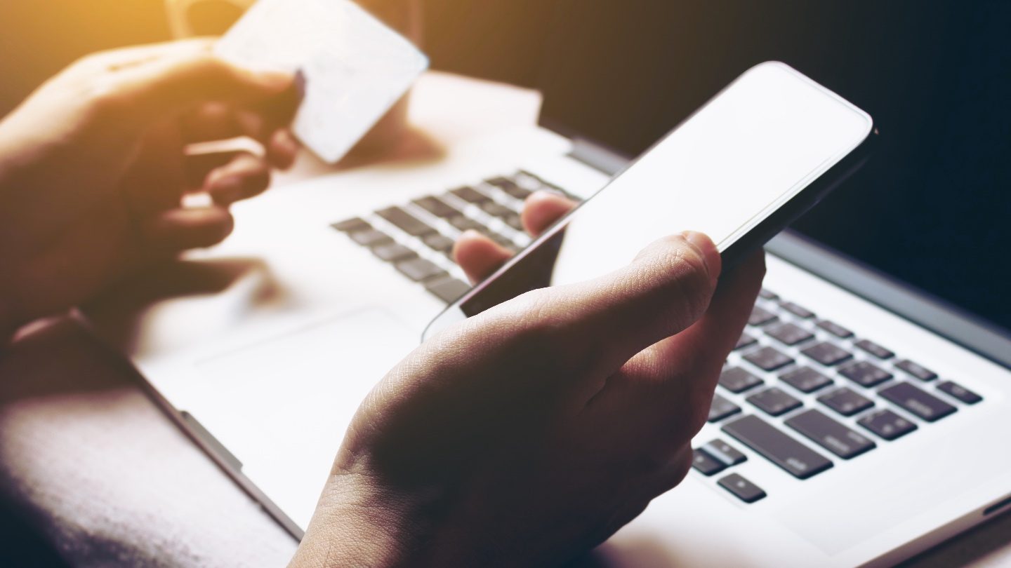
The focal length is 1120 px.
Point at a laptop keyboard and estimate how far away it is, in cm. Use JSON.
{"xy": [757, 374], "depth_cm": 39.5}
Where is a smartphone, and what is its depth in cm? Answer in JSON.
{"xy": [701, 186], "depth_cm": 35.4}
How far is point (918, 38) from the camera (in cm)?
43.6
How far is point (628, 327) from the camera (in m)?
0.29
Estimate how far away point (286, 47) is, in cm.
52.1
